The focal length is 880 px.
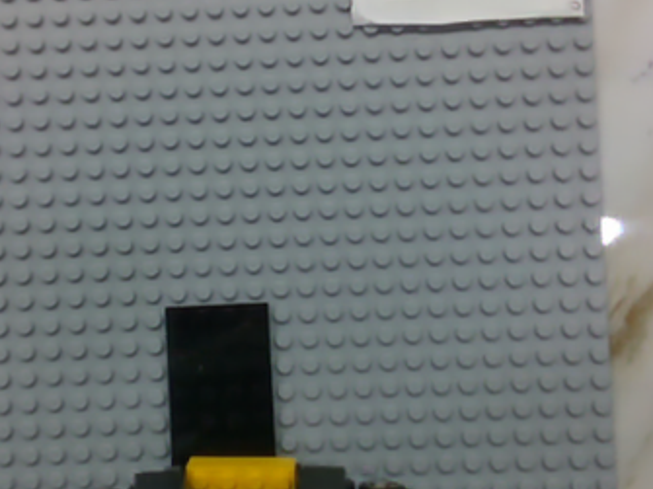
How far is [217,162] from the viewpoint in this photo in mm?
268

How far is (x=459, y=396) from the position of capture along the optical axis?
10.82 inches

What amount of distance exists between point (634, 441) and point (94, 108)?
7.67 inches

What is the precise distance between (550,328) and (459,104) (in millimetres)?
74

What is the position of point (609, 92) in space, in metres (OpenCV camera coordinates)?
(0.086, -0.047, 0.279)

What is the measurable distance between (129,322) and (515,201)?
0.406ft

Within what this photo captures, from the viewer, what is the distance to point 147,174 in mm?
267

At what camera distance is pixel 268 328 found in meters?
0.27

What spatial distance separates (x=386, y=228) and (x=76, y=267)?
0.10 metres

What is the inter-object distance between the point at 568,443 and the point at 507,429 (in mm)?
19

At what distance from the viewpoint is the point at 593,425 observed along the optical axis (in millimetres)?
277

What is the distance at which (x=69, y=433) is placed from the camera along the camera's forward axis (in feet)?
0.88

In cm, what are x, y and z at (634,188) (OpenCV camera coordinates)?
(9.4, -1.7, 27.9)

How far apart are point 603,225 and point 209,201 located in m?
0.12

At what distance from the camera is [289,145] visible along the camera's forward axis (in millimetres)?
271

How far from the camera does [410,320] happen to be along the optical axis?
0.27 m

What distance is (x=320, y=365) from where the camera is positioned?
272mm

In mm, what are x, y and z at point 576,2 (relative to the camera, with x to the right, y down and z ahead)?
(75, -73, 275)
